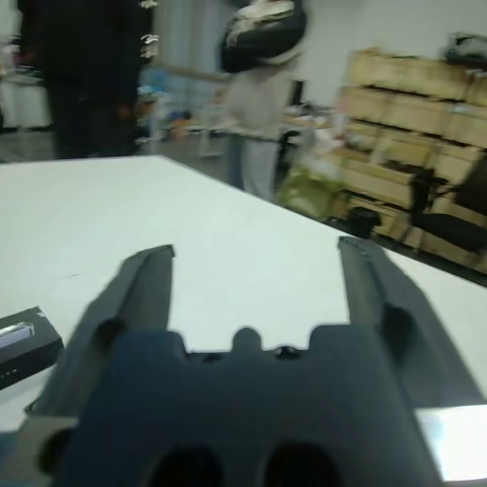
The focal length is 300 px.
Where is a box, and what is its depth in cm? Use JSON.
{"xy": [417, 114], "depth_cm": 237.2}
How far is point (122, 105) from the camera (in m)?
1.33
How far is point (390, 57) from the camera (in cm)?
238.8
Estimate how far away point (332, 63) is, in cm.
321.1
